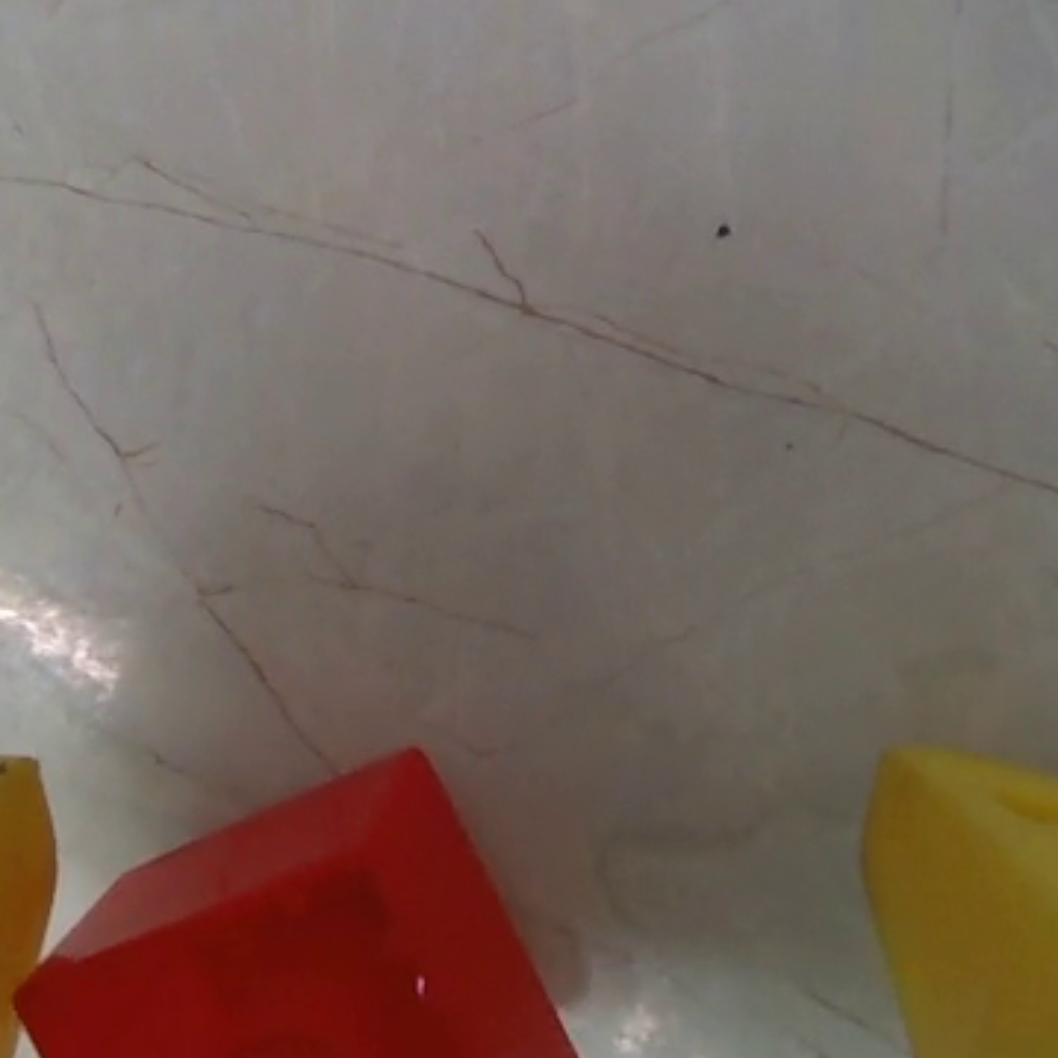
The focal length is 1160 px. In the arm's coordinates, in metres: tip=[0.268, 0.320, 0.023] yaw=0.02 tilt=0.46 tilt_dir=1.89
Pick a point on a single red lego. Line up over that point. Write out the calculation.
Single red lego: pixel (307, 950)
Going straight down, the gripper lands at: (455, 814)
Gap right in the image ≈ -0.010 m
Gap up in the image ≈ -0.007 m
Image right, in the arm's axes = (cos(yaw), sin(yaw)) = (cos(0.02), sin(0.02)) = (1.000, 0.020)
Image up, in the arm's axes = (-sin(yaw), cos(yaw)) = (-0.020, 1.000)
Move = gap right × image right + gap up × image up = -0.010 × (1.000, 0.020) + (-0.007) × (-0.020, 1.000) = (-0.010, -0.007) m
New position = tip + move = (0.268, 0.320) + (-0.010, -0.007) = (0.258, 0.313) m
Length of the move = √((-0.010)² + (-0.007)²) = 0.012 m
Already lined up (within 0.02 m)? 0.012 < 0.02, so yes
